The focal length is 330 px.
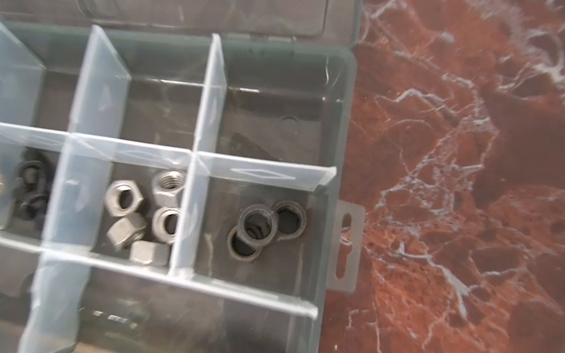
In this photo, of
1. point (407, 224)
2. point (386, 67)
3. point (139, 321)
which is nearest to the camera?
point (139, 321)

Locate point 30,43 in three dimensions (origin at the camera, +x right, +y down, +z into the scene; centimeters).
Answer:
(-17.6, -8.8, 20.8)

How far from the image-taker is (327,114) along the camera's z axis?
0.232 meters

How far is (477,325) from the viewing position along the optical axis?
0.222 metres

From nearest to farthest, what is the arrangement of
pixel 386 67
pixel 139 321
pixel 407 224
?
pixel 139 321 < pixel 407 224 < pixel 386 67

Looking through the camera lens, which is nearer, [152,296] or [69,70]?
[152,296]

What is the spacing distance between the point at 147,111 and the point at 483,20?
23.0 cm

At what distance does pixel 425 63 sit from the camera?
255 millimetres

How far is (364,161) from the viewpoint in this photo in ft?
0.782

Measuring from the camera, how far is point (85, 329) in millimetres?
198

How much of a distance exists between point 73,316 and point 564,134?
0.325 meters

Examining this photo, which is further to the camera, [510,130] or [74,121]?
[510,130]

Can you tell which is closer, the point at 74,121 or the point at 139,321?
the point at 74,121

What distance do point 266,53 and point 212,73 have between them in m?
0.037

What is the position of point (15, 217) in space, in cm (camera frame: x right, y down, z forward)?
(-19.6, 2.7, 20.8)

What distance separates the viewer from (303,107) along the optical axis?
0.786ft

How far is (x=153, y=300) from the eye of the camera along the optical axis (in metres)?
0.207

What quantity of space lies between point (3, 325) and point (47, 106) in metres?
0.156

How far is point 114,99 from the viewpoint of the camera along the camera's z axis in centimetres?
21.6

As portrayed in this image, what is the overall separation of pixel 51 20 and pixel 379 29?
24.9 centimetres

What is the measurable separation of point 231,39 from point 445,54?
0.145 meters

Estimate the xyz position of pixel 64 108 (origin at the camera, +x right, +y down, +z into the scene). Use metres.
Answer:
(-0.166, -0.050, 0.231)

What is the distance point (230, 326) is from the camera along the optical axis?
209 mm
